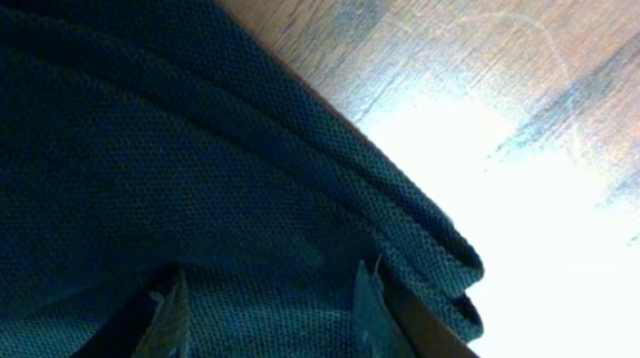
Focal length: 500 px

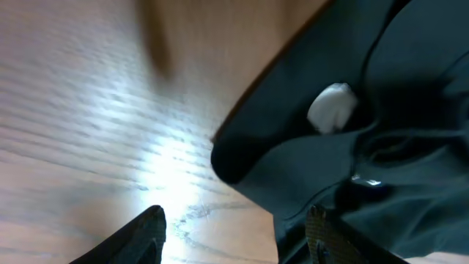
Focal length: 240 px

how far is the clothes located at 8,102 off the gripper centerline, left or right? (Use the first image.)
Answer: 0.043 meters to the left
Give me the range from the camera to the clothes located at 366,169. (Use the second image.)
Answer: 0.179 meters
